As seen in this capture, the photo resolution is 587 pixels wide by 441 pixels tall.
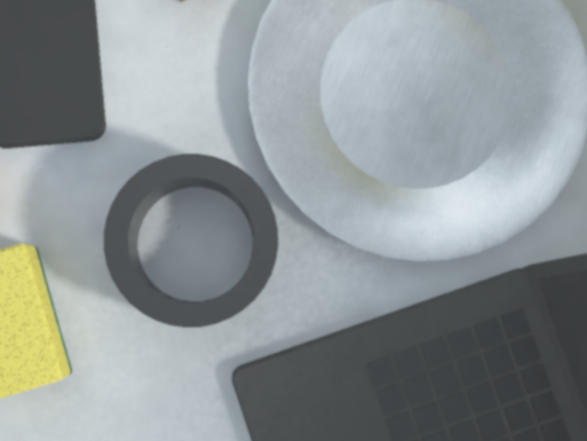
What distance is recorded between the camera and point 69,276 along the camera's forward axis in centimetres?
50.2

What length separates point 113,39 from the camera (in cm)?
51.7

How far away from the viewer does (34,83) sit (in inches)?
19.77

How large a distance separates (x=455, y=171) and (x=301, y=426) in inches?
7.82

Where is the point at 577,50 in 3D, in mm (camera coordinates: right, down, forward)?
(191, -114, 522)

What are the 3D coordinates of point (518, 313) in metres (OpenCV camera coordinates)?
(0.149, 0.061, 0.509)

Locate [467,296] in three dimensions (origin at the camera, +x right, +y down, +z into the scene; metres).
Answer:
(0.115, 0.050, 0.508)

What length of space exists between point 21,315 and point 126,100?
0.16 metres

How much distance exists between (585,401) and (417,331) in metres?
0.12

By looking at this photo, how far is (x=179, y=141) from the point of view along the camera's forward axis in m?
0.51

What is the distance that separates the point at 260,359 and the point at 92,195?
155 mm

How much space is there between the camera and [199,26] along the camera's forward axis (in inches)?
20.55

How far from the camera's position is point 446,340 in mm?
505

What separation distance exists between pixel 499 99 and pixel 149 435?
1.069ft

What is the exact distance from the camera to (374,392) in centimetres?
49.9

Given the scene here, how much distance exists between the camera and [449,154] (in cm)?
52.4

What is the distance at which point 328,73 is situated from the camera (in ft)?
1.71
